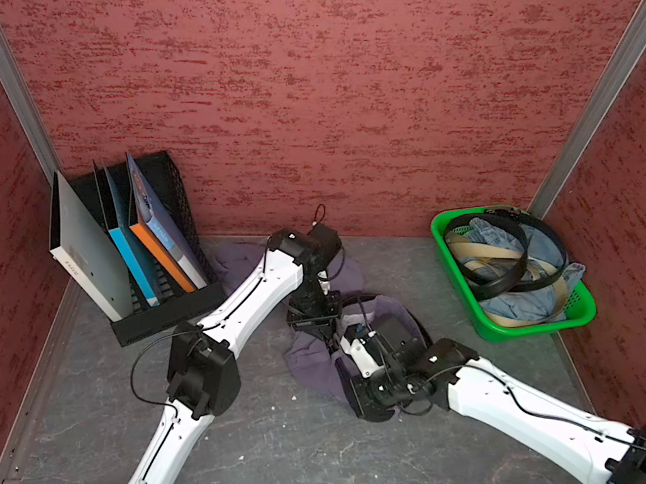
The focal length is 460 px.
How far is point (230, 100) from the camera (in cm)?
95.7
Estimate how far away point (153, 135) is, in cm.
102.3
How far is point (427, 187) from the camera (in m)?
1.142
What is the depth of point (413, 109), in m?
0.972
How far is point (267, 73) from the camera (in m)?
0.905
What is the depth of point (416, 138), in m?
1.026
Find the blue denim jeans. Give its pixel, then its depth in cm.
(532, 258), 103.3 cm
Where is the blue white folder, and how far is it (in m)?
(166, 221), 1.100 m
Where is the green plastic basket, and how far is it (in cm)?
(511, 276), 97.7 cm
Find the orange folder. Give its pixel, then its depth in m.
(153, 249), 0.894 m
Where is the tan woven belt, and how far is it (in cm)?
(460, 243), 114.3 cm
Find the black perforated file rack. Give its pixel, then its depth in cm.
(156, 258), 91.4 cm
